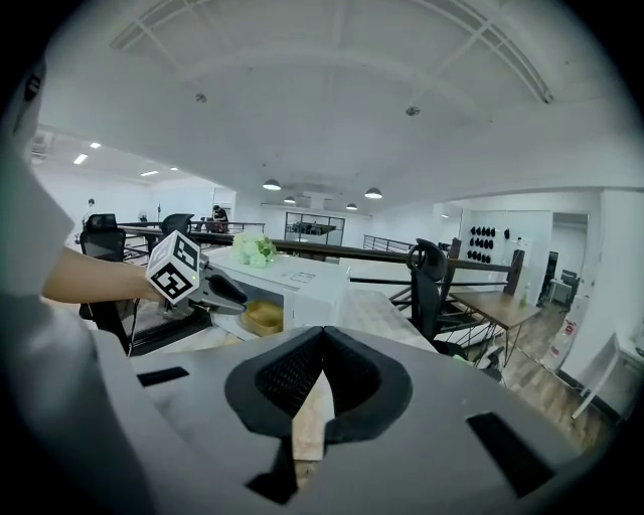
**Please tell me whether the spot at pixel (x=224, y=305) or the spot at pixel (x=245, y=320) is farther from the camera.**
the spot at pixel (x=245, y=320)

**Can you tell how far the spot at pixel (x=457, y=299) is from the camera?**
1022 mm

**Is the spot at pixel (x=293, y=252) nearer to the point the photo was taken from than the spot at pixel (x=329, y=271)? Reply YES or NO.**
NO

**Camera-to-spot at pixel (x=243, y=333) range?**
433 mm

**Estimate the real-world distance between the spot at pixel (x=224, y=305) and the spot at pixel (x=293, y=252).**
817 mm

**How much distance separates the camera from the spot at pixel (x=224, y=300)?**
261 mm

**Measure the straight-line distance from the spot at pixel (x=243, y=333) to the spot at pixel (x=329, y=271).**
354 mm

